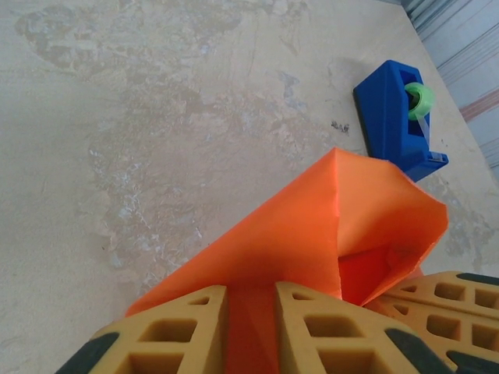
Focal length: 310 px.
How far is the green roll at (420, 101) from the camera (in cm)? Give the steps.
Physical span ≈ 4.4 cm
Endpoints: (418, 82), (422, 117)
Span in the image = sqrt((422 - 418)^2 + (117 - 82)^2) = 35 px
Distance from the camera = focal length * physical span / span in the image = 310 * 4.4 / 35 = 39.0 cm
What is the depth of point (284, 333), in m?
0.070
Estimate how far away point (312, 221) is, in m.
0.079
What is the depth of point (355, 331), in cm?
6.6
